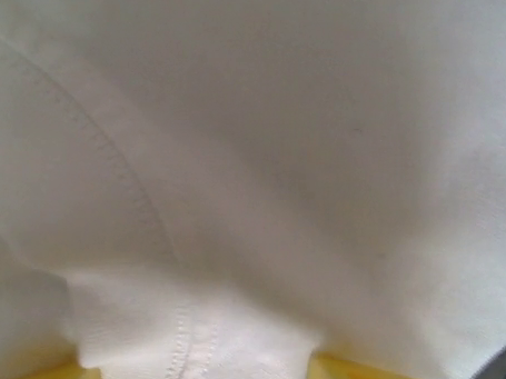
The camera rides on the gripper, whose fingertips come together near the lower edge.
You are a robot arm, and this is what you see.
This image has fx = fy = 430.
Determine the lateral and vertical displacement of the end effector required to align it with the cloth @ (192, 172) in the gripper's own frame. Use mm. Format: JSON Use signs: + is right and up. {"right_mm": -2, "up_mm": 45}
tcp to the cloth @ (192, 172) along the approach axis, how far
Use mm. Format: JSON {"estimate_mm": 6}
